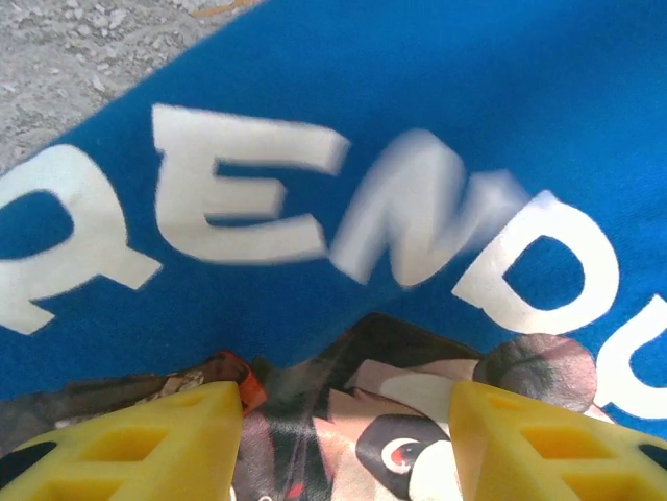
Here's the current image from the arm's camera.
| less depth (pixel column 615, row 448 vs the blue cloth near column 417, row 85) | pixel column 615, row 448 |
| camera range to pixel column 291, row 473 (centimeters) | 9.4 |
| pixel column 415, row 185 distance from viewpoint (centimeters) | 8.7 |
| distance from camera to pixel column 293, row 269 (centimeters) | 8.9 |
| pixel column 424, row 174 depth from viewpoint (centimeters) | 8.7 |
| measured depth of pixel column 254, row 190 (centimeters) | 8.6 |
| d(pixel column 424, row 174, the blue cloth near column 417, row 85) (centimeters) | 1.8 |
